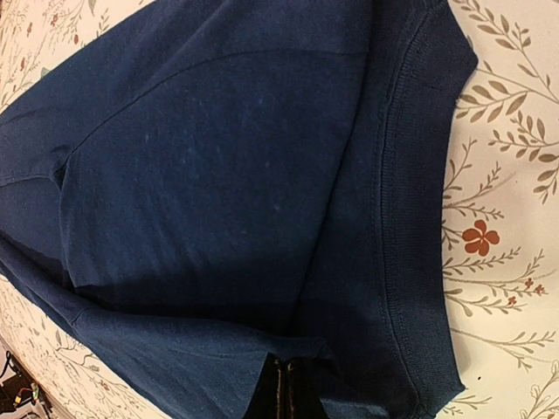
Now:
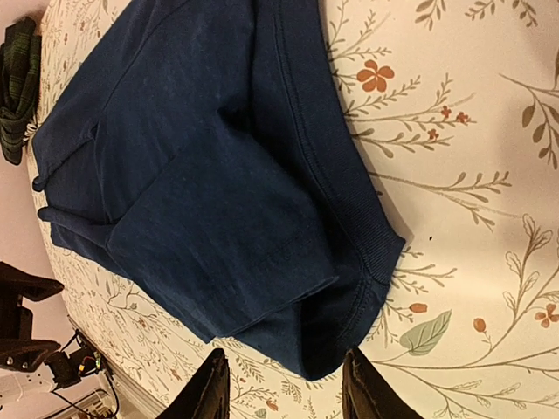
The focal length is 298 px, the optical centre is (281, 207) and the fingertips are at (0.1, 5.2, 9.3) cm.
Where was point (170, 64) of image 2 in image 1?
[197, 130]
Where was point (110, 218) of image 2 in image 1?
[74, 284]
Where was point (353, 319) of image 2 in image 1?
out of view
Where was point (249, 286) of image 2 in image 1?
out of view
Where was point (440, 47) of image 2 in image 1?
[546, 223]
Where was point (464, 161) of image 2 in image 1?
[527, 324]
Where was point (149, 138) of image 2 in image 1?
[147, 217]
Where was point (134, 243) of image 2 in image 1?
[116, 346]
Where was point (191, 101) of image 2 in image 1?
[229, 200]
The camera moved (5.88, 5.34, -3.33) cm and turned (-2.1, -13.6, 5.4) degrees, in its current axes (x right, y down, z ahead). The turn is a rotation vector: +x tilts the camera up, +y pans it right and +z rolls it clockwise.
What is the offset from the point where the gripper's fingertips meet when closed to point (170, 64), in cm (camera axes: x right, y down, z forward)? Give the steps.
Match in image 1: (197, 130)
Lens distortion: too large to triangulate
Estimated depth ≈ 16.2 cm
Right of the camera ≈ -6.9 cm
Down from the camera ≈ -8.9 cm
Offset = (right, down, depth) − fingertips = (-6.9, -8.9, 16.2) − (0.1, 5.2, 9.3) = (-7.0, -14.1, 6.9) cm
Between the fingers? no
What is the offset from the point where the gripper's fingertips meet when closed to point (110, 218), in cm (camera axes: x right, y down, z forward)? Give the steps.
Match in image 1: (74, 284)
Lens distortion: too large to triangulate
Estimated depth ≈ 25.4 cm
Right of the camera ≈ -16.3 cm
Down from the camera ≈ 1.0 cm
Offset = (right, down, depth) − fingertips = (-16.3, 1.0, 25.4) − (0.1, 5.2, 9.3) = (-16.4, -4.2, 16.1) cm
Between the fingers? no
